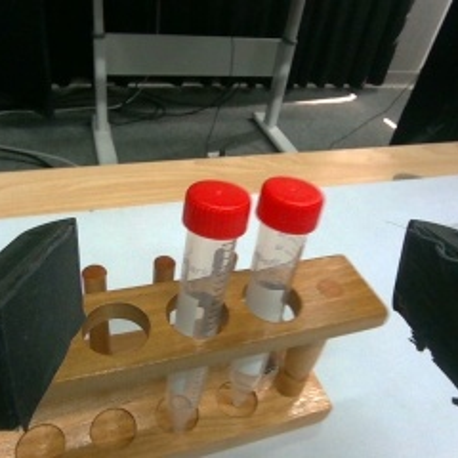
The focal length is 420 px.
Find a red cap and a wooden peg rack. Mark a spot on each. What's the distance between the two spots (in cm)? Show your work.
Red cap: pixel (218, 201), depth ~ 12.5 cm
Wooden peg rack: pixel (100, 415), depth ~ 18.9 cm
Gap across the image ~ 10.6 cm
Depth gap = 18.9 - 12.5 = 6.4 cm
Distance = sqrt(gap across the image**2 + depth gap**2) = sqrt(10.6**2 + 6.4**2) = 12.4 cm
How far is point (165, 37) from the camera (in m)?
1.54
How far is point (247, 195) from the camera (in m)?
0.13
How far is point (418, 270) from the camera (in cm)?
8.6
